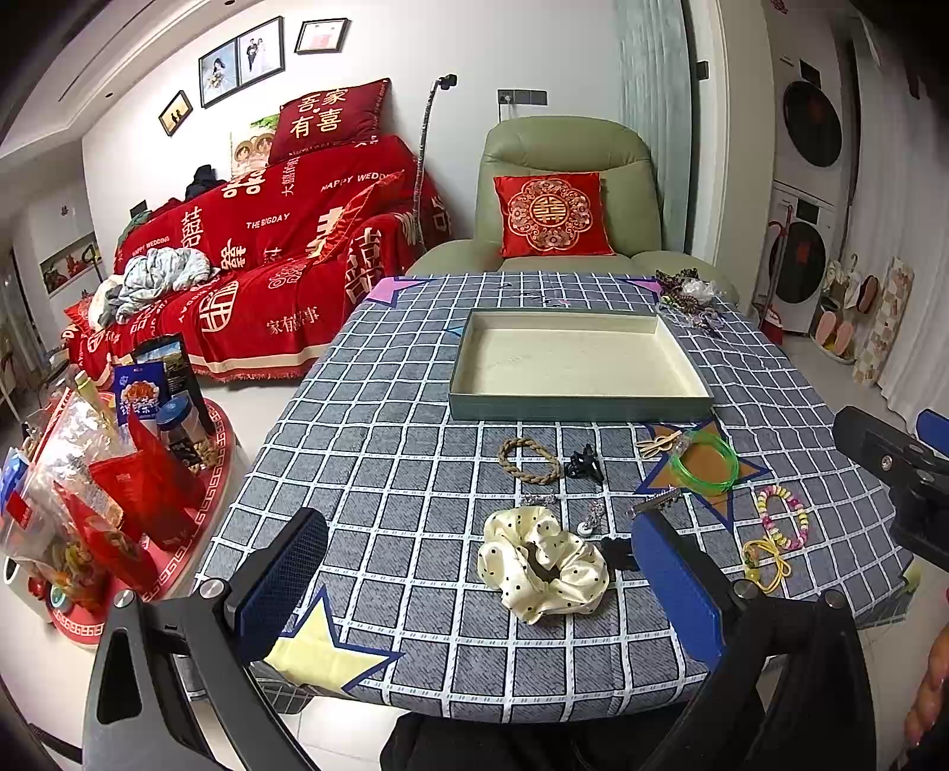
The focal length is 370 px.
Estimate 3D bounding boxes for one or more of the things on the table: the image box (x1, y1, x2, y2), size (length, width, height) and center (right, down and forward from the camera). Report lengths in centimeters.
- cream polka dot scrunchie: [477, 506, 609, 624], [8.7, 7.6, 4.9], [4.7, 12.3, 22.6] cm
- black hair claw clip: [565, 444, 604, 486], [3.7, 2.4, 1.6], [10.3, 7.1, 31.9] cm

